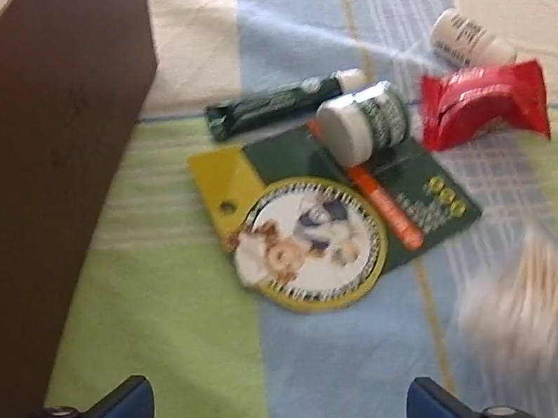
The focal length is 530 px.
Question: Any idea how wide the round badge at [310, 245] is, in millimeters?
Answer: ~63 mm

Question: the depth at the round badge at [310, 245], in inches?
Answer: ~8.9 in

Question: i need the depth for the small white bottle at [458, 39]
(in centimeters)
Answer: ~26.8 cm

